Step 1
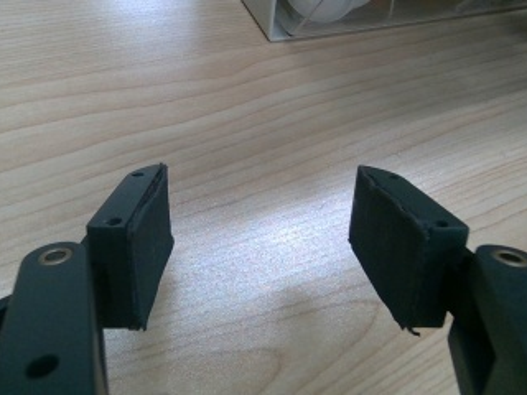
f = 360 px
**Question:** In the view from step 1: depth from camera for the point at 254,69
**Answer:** About 18.1 cm.

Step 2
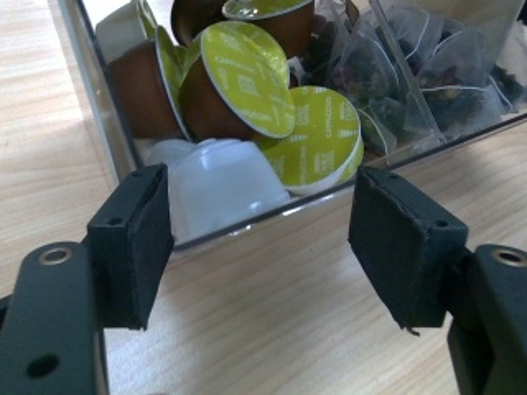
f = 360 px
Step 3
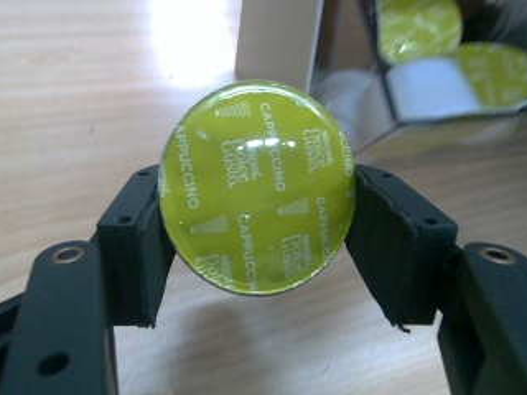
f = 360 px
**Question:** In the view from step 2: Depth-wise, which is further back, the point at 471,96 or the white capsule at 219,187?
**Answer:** The point at 471,96.

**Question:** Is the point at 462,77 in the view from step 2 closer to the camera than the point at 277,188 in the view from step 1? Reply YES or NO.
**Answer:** NO.

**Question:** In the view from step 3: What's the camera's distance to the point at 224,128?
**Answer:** About 7.5 cm.

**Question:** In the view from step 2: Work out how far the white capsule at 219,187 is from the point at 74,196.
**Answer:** About 12.8 cm.

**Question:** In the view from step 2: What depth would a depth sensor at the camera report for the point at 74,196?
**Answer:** About 20.5 cm.

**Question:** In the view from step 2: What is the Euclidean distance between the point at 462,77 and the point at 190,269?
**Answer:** About 17.3 cm.

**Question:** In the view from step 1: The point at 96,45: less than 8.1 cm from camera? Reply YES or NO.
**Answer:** NO.

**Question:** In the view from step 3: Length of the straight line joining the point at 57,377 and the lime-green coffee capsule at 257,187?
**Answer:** About 5.0 cm.

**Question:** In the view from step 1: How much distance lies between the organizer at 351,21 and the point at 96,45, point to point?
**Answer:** About 14.0 cm.

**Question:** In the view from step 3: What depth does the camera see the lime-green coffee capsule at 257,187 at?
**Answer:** About 7.7 cm.

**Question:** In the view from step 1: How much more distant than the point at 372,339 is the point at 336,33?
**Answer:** About 8.9 cm.

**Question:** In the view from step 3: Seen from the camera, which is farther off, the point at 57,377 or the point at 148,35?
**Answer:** The point at 148,35.

